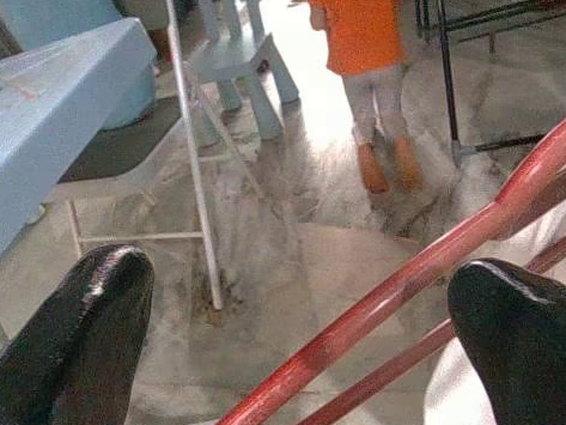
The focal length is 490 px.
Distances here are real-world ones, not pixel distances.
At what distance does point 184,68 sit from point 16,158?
77.7cm

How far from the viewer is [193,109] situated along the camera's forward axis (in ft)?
3.70

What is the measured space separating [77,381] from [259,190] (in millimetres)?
1330

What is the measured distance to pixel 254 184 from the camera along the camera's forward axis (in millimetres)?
1375

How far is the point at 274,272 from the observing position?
1185 millimetres

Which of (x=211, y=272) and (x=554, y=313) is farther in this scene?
(x=211, y=272)

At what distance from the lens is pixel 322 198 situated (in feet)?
4.43

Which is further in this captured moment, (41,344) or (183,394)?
(183,394)

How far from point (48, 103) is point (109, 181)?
0.55 meters

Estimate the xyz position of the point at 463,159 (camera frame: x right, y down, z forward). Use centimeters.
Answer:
(48.1, -13.9, 131.9)

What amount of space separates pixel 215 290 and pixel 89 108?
0.75m

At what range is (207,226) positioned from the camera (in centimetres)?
111.7

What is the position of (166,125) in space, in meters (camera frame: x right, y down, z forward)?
(-0.252, -0.188, 1.058)

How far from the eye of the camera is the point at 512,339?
8.3cm

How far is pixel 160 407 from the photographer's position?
0.99 meters

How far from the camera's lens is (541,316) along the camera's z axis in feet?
0.25

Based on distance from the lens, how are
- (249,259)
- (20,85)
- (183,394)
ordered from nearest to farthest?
(20,85) < (183,394) < (249,259)

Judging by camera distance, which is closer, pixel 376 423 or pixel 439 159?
pixel 376 423

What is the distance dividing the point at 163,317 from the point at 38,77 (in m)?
0.79

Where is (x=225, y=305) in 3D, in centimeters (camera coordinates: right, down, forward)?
(-13.9, 22.3, 114.8)

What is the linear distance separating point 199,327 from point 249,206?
41.5 cm

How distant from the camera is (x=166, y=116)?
1099 millimetres

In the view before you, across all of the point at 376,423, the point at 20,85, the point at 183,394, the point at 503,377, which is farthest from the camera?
the point at 183,394
